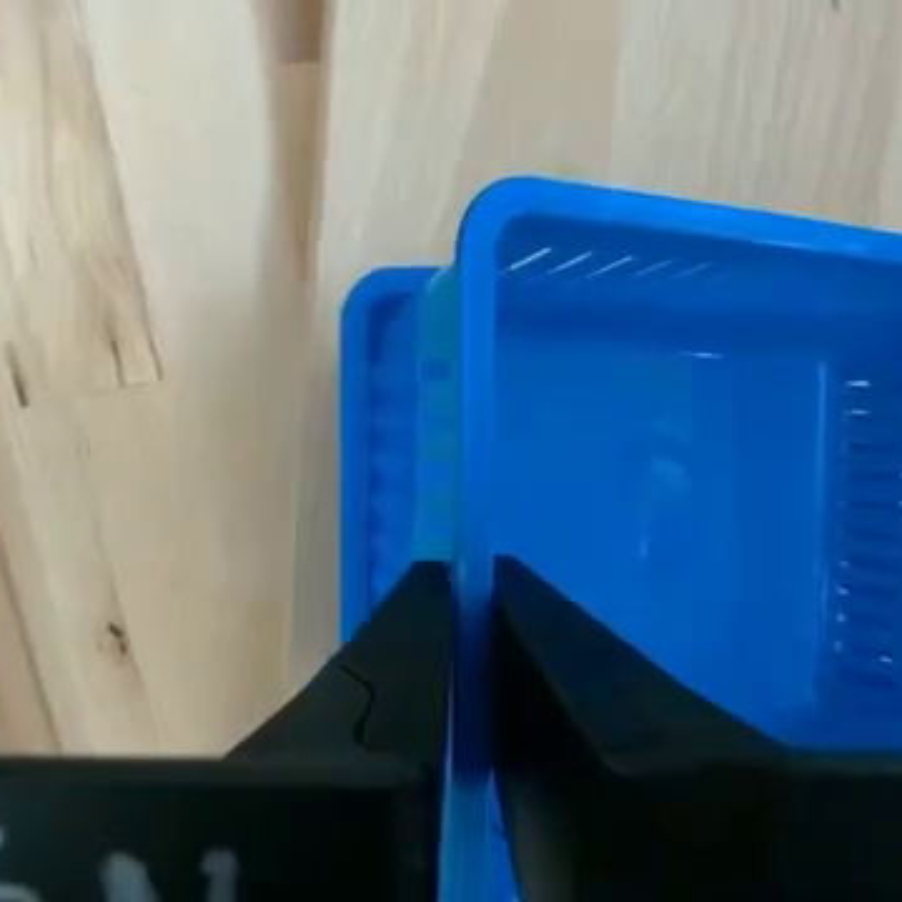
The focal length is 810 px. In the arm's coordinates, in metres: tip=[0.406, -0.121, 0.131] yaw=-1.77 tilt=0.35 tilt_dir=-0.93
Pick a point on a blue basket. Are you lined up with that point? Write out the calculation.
Blue basket: pixel (775, 417)
Where the gripper would land: (349, 507)
Gap right in the picture ≈ 0.113 m
Gap up in the picture ≈ 0.018 m
Picture right, in the arm's axes = (cos(yaw), sin(yaw)) = (cos(-1.77), sin(-1.77)) = (-0.198, -0.980)
Picture up, in the arm's axes = (-sin(yaw), cos(yaw)) = (0.980, -0.198)
Move = gap right × picture right + gap up × picture up = 0.113 × (-0.198, -0.980) + 0.018 × (0.980, -0.198) = (-0.005, -0.114) m
New position = tip + move = (0.406, -0.121) + (-0.005, -0.114) = (0.401, -0.235) m
Length of the move = √((-0.005)² + (-0.114)²) = 0.114 m
Lined up (within 0.02 m)? 0.114 ≥ 0.02, so no
